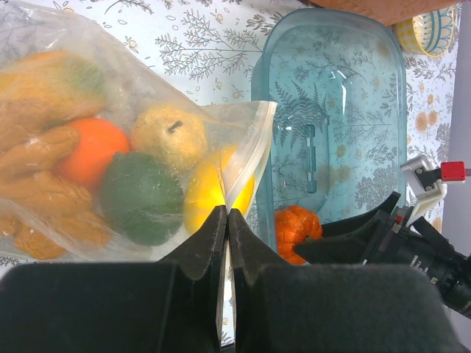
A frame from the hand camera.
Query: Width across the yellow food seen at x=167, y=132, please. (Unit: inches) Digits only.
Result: 2.7
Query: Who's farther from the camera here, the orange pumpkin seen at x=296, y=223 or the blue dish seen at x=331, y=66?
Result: blue dish
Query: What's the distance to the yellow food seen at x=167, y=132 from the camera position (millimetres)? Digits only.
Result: 242
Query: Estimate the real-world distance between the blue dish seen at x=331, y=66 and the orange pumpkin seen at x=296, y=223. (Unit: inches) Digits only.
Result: 10.1
